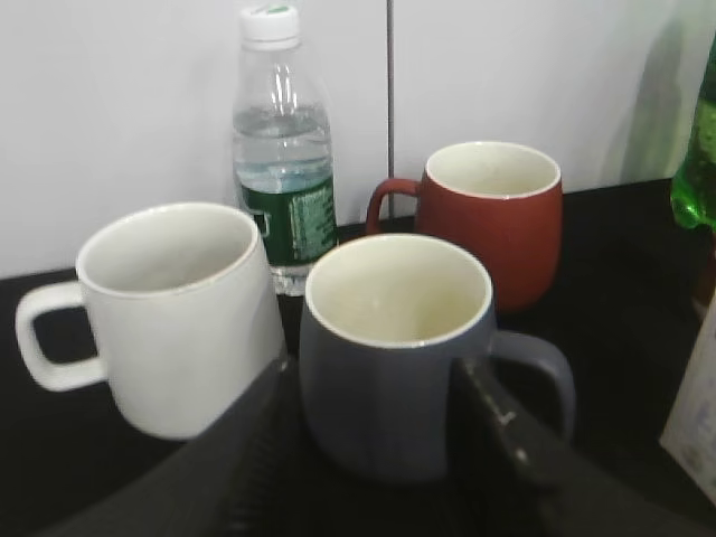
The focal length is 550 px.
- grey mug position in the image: (393,346)
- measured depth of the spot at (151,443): 260 mm
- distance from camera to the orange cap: not in frame
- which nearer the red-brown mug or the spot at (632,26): the red-brown mug
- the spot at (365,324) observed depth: 259 mm
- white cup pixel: (178,313)
